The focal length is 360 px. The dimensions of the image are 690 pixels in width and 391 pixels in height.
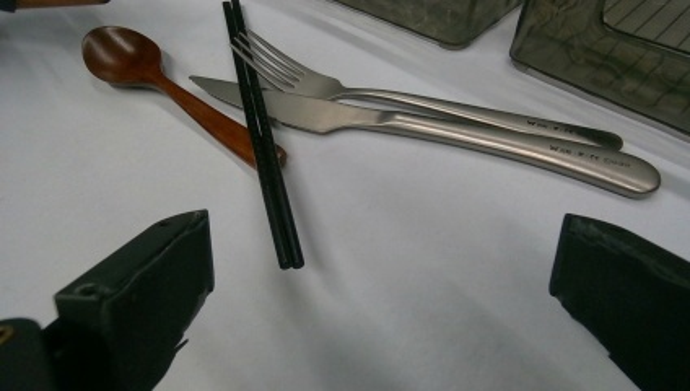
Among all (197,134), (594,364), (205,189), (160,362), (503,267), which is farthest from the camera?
(197,134)

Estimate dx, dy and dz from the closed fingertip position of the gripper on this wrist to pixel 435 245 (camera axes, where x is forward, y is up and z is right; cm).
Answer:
(2.0, -1.2, 2.5)

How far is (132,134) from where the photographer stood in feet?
0.638

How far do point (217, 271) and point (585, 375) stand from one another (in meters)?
0.126

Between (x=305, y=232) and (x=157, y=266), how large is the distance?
0.276 ft

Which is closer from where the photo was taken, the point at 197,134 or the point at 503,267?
the point at 503,267

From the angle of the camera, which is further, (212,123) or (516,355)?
(212,123)

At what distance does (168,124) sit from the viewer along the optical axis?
195 millimetres

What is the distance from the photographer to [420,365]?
0.109m

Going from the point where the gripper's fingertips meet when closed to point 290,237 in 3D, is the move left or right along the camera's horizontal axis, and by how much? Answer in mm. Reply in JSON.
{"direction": "left", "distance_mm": 28}

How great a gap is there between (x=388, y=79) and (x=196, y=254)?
6.01 inches

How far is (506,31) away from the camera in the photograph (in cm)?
20.6

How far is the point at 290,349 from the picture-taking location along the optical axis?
0.382 ft

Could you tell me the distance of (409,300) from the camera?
121 millimetres

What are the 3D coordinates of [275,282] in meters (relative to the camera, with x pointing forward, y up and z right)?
(0.131, -0.032, -0.026)

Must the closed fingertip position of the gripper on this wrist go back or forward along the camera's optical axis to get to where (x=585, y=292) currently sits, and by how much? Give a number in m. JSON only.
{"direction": "back", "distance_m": 0.036}

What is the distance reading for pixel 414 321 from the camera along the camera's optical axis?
0.383 ft

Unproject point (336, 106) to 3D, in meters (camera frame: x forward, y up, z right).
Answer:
(0.178, 0.045, -0.004)

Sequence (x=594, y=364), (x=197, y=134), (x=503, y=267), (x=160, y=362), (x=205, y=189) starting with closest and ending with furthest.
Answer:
(x=160, y=362), (x=594, y=364), (x=503, y=267), (x=205, y=189), (x=197, y=134)

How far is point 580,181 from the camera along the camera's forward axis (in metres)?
0.140

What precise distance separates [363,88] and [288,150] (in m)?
0.055

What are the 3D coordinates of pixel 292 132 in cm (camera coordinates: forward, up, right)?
(17.8, 3.1, -2.6)

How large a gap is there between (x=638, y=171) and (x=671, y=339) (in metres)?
0.099

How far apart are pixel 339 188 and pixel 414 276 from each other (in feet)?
0.164

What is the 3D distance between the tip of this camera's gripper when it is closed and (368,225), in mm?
29

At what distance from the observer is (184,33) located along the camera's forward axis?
25.5 centimetres
